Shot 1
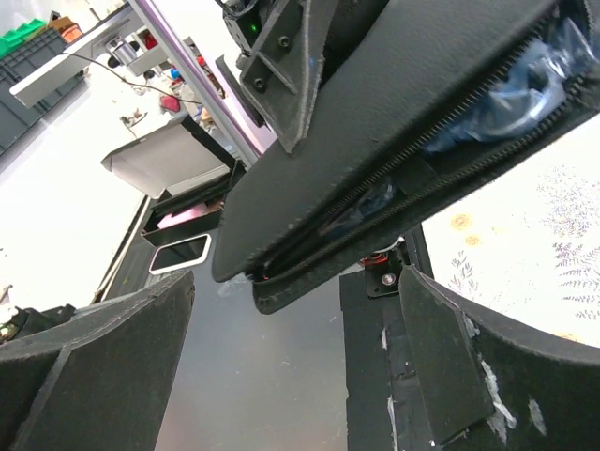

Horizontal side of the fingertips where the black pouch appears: right
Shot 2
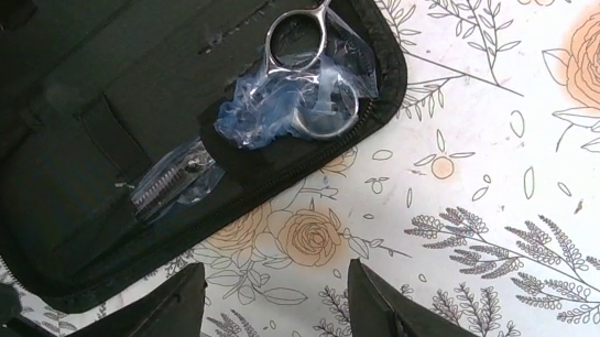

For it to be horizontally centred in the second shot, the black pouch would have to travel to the right.
